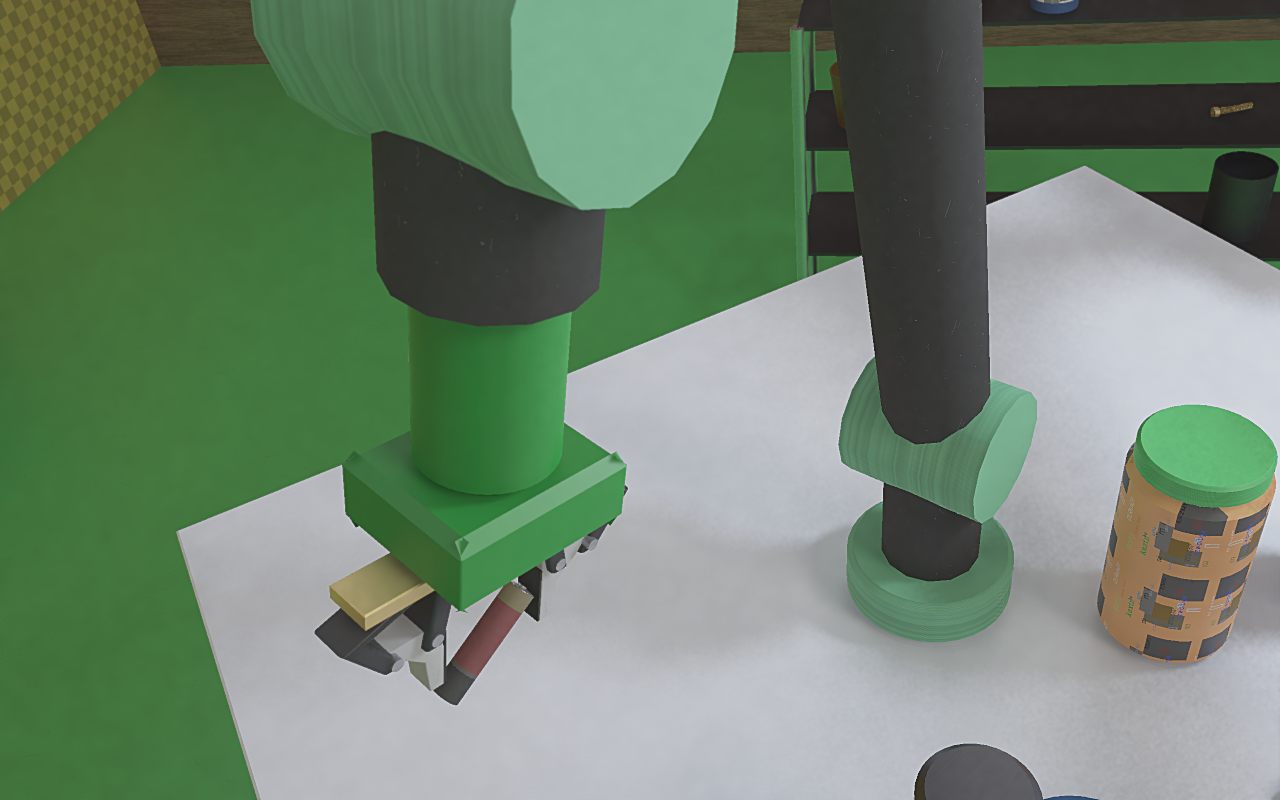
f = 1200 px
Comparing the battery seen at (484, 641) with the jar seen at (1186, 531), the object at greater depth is the jar.
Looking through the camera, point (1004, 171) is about 2.93 metres away.
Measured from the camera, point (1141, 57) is 3.31 metres away.
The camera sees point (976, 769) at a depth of 0.51 metres.
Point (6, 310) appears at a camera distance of 2.93 metres.
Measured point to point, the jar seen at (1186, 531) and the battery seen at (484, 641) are 0.41 metres apart.
